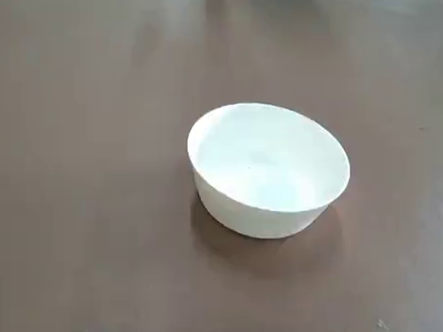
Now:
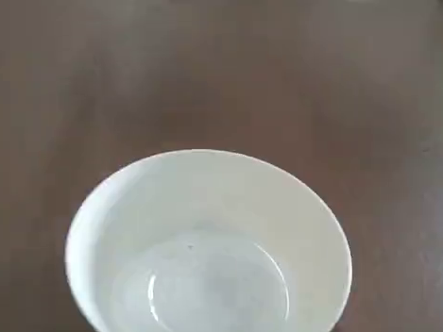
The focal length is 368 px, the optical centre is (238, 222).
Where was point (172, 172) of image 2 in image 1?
[243, 118]
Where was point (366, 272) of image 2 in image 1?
[363, 198]
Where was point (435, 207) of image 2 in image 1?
[421, 166]
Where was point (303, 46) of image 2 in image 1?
[338, 45]
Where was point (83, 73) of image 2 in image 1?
[172, 53]
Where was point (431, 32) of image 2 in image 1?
out of view
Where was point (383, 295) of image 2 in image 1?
[372, 212]
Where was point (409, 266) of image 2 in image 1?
[394, 199]
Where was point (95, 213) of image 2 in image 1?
[201, 134]
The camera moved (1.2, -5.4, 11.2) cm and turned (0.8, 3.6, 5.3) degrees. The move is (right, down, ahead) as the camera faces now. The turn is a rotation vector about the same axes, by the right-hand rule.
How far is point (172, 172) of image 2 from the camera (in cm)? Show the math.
Same point in image 1: (243, 118)
Lens distortion: small
Corrected for the turn = (243, 118) rotated by (-0.8, -3.6, -5.3) degrees = (211, 124)
Shift in y = 124 - 172 = -48 px
Pixels from centre = 124 - 222 = -98 px
Depth = (focal length * move down - pixels from centre * move ahead) / shift = (368 * (-5.4) - (-98) * 11.2) / (-48) = (-1987.2 - (-1097.6)) / (-48) = -889.6 / (-48) = 18.5 cm
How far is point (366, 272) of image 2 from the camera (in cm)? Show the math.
Same point in image 1: (363, 198)
Lens distortion: small
Corrected for the turn = (363, 198) rotated by (-0.8, -3.6, -5.3) degrees = (335, 193)
Shift in y = 193 - 272 = -79 px
Pixels from centre = 193 - 222 = -29 px
Depth = (focal length * move down - pixels from centre * move ahead) / shift = (368 * (-5.4) - (-29) * 11.2) / (-79) = (-1987.2 - (-324.8)) / (-79) = -1662.4 / (-79) = 21.0 cm
